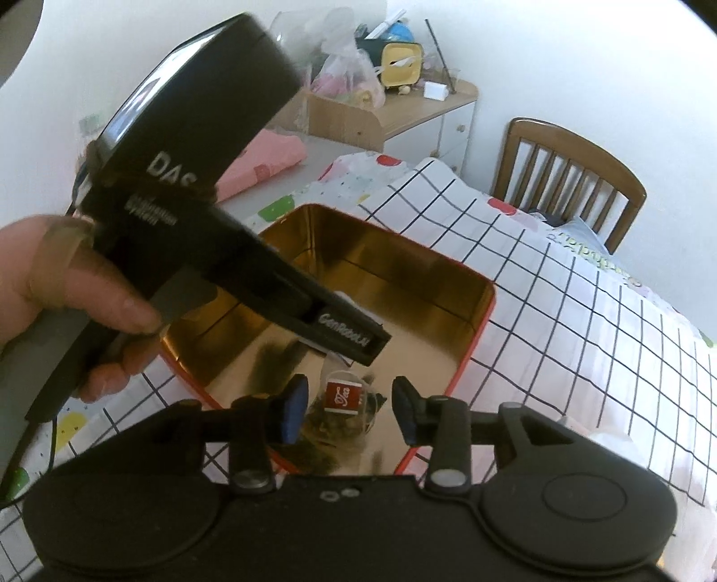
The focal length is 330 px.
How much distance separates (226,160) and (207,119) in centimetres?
1.4

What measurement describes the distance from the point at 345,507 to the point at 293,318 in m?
0.08

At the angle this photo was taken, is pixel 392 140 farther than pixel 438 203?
Yes

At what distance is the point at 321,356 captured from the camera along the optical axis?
26.0 cm

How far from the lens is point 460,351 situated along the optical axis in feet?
0.85

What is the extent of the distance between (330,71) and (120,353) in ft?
2.04

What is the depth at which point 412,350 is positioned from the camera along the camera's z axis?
0.862ft

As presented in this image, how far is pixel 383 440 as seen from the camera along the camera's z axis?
8.44 inches

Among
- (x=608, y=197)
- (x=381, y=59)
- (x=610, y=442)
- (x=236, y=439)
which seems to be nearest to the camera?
(x=236, y=439)

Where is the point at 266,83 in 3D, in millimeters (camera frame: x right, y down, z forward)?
(-24, -62, 77)

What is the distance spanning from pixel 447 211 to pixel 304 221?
192mm

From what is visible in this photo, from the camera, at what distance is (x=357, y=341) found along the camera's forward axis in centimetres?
14.0

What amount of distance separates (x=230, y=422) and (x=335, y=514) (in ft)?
0.15

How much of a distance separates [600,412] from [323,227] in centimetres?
30.7

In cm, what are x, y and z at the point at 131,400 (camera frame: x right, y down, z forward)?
(-17.6, 7.6, 21.8)

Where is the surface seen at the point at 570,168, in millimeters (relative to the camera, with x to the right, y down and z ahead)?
(640, -403, 764)

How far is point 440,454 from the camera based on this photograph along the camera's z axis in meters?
0.07

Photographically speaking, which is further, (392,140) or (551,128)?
(551,128)

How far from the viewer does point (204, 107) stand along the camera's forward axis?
7.0 cm

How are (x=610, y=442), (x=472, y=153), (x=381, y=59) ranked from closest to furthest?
(x=610, y=442), (x=381, y=59), (x=472, y=153)

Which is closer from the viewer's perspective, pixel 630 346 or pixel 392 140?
pixel 630 346

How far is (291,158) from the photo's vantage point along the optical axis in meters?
0.44

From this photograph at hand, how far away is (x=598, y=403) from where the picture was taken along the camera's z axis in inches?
9.01
